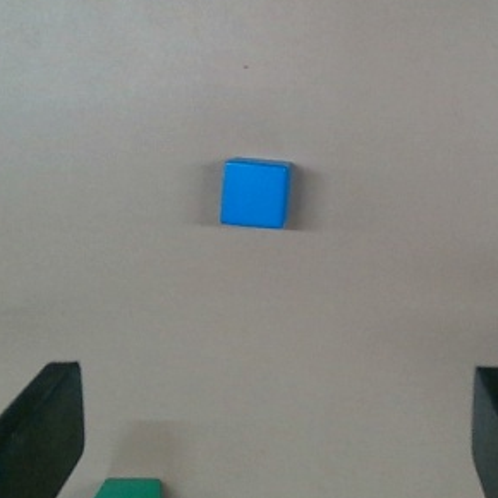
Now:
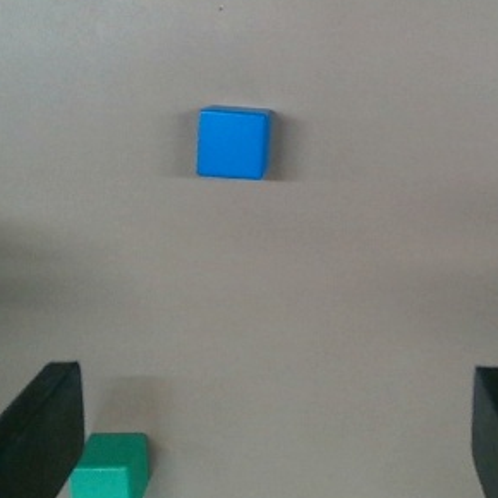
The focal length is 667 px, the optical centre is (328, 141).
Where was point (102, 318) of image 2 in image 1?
[122, 362]
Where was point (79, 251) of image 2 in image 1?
[103, 296]
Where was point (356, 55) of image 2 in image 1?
[373, 112]
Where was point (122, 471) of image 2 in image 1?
out of view
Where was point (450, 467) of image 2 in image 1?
out of view
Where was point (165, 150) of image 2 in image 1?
[189, 199]
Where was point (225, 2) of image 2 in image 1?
[250, 60]
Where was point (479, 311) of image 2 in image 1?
[491, 361]
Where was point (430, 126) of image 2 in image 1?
[442, 179]
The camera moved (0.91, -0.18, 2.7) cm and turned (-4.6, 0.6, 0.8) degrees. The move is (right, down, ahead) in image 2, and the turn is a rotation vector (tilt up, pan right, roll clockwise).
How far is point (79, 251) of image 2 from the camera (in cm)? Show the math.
Match in image 1: (103, 296)
Lens distortion: small
With the camera's turn undone = (103, 296) rotated by (4.6, -0.6, -0.8) degrees = (101, 244)
Parallax in x = 101 − 79 = 22 px
Pixels from centre = 101 − 328 = -227 px
Depth = (focal length × move right − pixels from centre × move ahead) ÷ parallax = (667 × 0.91 − (-227) × 2.7) ÷ 22 = (606.97 − (-612.9)) ÷ 22 = 1219.87 ÷ 22 = 55.4 cm
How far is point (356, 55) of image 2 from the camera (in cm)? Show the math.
Match in image 1: (373, 112)
Lens distortion: small
With the camera's turn undone = (373, 112) rotated by (4.6, -0.6, -0.8) degrees = (365, 57)
Parallax in x = 365 − 356 = 9 px, too small to triangulate
Estimated depth ≈ 53.2 cm
